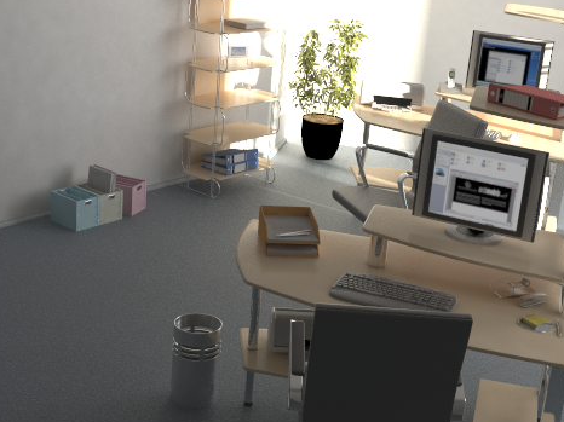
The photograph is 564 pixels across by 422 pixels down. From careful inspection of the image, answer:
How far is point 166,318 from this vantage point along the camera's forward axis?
18.1 feet

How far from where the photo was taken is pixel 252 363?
14.8 ft

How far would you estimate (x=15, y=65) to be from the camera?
6.34 meters

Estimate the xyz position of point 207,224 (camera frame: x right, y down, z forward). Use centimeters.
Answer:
(-47, 9, 689)

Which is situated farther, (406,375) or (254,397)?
(254,397)

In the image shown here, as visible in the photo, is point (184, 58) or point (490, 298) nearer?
point (490, 298)

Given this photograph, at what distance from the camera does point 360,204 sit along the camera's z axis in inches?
228

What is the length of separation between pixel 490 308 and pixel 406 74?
4797mm

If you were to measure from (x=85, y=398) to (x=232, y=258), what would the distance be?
1.86 m

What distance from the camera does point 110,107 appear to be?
6.99 m

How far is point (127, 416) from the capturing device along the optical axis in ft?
15.0

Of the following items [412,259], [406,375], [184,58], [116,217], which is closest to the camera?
[406,375]

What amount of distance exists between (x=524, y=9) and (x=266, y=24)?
1732mm

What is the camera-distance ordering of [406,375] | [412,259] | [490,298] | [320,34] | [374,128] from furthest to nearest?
[374,128], [320,34], [412,259], [490,298], [406,375]

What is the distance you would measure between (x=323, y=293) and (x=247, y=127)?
3.74m

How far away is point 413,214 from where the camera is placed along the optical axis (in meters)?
4.49

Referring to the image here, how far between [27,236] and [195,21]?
76.6 inches

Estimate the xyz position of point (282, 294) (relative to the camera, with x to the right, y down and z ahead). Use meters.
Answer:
(0.00, 0.32, 4.11)

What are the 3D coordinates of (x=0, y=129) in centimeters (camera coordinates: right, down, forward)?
(-165, -47, 638)

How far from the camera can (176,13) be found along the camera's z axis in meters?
7.20

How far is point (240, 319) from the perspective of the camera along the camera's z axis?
5.57 metres

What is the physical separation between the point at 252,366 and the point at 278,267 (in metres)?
0.46

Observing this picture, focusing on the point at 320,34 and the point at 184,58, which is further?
the point at 320,34
